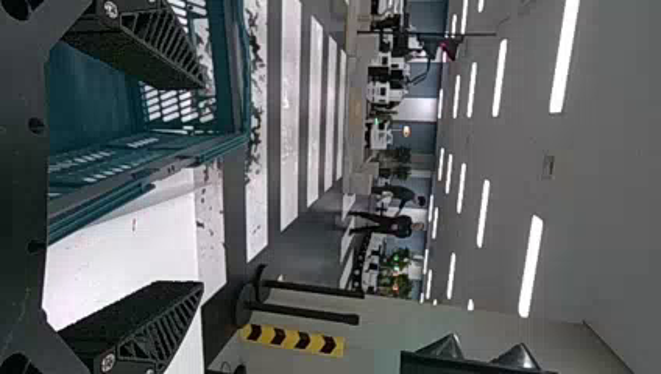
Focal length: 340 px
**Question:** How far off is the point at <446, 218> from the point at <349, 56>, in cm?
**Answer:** roughly 606 centimeters

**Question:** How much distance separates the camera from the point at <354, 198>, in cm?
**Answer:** roughly 882 centimeters

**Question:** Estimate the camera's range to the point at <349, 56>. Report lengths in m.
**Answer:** roughly 6.29 meters

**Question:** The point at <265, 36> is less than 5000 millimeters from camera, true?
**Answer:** yes

